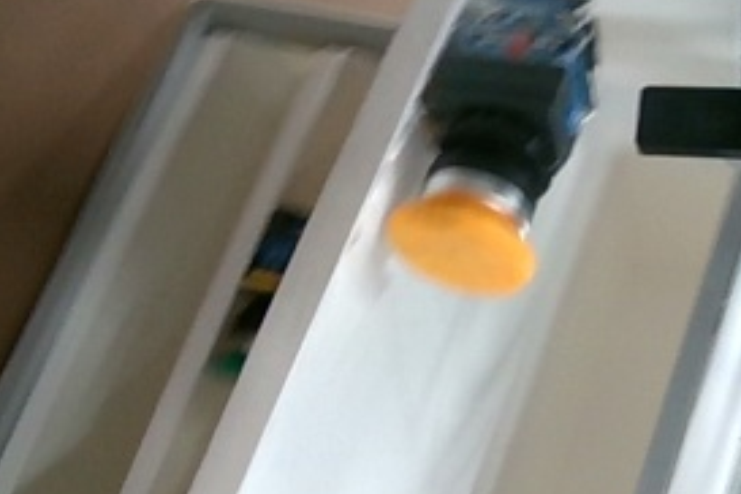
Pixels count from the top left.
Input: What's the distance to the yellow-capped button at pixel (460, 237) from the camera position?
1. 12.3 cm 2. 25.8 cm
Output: 2.
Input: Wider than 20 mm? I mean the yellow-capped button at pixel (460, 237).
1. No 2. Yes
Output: 2.
